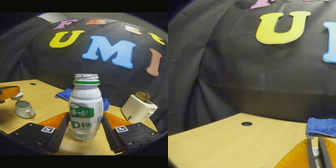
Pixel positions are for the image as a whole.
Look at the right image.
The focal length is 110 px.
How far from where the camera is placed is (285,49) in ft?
1.75

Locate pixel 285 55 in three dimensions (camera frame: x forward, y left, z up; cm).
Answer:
(53.1, -17.0, 17.1)

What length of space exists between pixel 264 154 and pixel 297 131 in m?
0.22

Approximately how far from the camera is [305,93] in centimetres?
47.2

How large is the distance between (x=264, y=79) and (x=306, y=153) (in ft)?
1.71

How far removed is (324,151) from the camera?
0.229ft

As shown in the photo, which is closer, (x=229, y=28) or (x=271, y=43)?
(x=271, y=43)

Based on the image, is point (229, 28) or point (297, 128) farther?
point (229, 28)

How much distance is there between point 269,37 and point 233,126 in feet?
1.87

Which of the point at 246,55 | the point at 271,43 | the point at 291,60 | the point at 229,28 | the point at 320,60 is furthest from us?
the point at 229,28

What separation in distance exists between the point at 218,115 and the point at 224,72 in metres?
0.35

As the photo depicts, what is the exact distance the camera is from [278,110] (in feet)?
1.83

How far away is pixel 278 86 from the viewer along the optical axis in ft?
1.79

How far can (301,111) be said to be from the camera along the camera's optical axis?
1.607 feet

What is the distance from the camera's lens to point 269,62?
0.57 metres

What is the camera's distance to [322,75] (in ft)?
1.40

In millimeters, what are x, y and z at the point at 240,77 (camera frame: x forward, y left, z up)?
(663, 73, 42)

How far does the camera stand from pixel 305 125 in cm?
44.2

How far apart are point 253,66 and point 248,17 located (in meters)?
0.51

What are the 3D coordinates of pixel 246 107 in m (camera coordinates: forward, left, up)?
(0.672, 0.043, -0.165)

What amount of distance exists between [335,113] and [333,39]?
46.1 centimetres

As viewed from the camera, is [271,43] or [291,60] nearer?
[291,60]

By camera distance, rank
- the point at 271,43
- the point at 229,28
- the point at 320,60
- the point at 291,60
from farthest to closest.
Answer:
the point at 229,28 → the point at 271,43 → the point at 291,60 → the point at 320,60
